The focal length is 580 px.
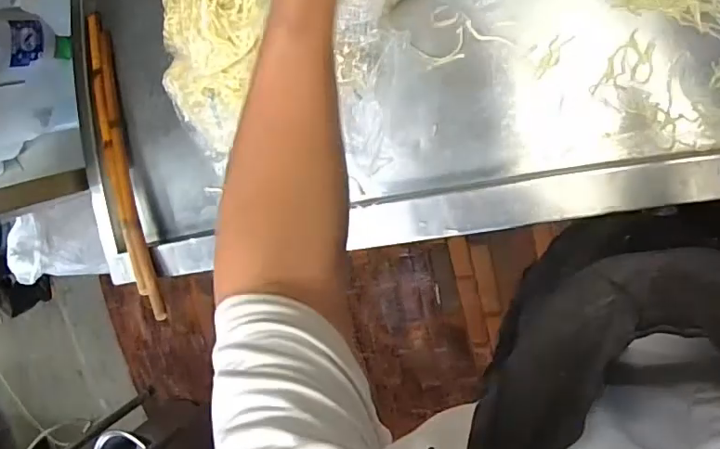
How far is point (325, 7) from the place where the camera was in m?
0.39

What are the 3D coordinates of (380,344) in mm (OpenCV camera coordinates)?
(52, 353, 1687)

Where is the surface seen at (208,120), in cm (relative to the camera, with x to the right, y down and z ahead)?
(-21.5, -13.6, 76.2)

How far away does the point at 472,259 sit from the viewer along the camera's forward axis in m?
1.56

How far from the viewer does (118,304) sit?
2.20 m

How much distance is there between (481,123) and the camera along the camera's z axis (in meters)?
0.66

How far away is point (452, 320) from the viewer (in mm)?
1615

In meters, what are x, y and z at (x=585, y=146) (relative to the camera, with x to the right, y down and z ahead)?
(0.249, -0.089, 0.602)

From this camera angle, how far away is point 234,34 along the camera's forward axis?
2.256 ft

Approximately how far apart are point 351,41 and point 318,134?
271 mm

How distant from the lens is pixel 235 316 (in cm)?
36.3

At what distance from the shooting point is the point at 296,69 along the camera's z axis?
0.39 m

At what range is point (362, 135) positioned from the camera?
0.65 m
